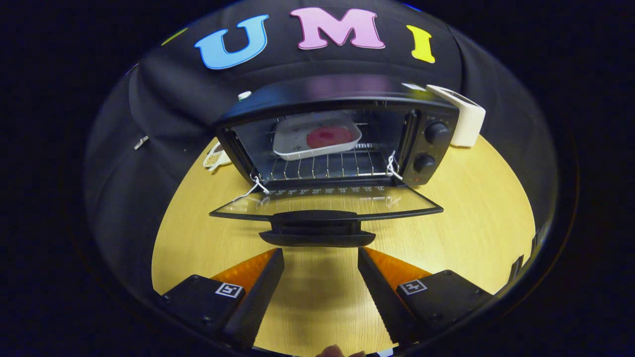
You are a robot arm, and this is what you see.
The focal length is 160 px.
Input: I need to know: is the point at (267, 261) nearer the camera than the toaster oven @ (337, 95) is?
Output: Yes.
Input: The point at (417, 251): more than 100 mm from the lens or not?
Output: Yes.
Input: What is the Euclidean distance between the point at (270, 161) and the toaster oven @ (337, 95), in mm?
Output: They're about 205 mm apart.
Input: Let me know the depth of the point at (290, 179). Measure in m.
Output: Close to 0.289 m.
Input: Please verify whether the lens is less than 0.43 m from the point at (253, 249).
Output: Yes.
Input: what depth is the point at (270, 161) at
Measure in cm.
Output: 31.5 cm or so.
